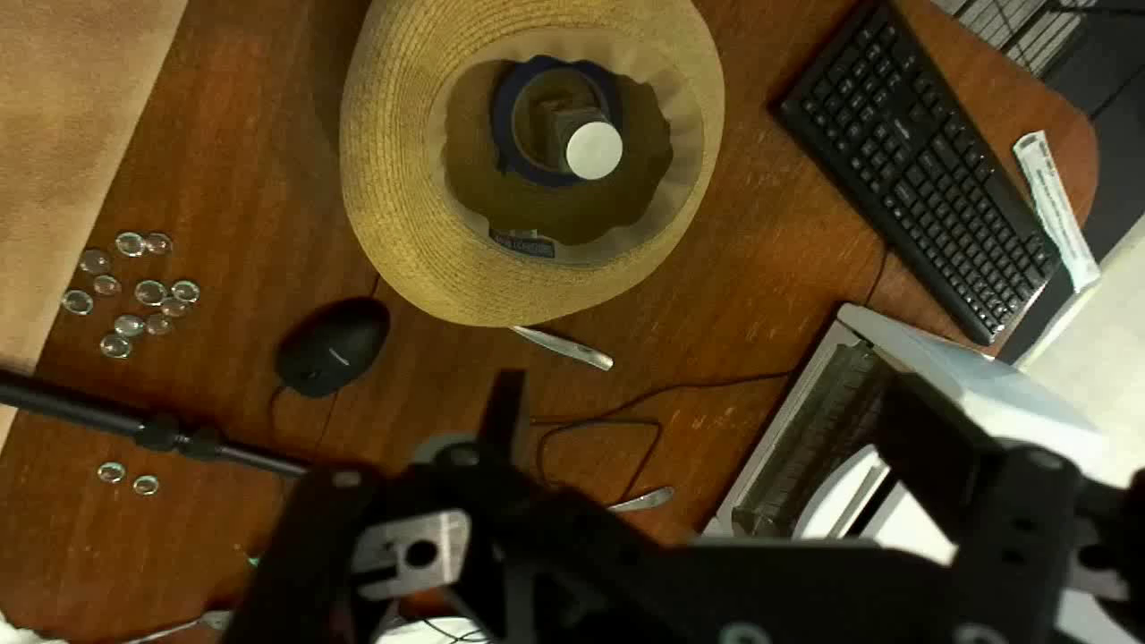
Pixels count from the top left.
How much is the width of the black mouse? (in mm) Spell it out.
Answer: sixty-six millimetres
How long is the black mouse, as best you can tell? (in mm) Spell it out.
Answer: one hundred six millimetres
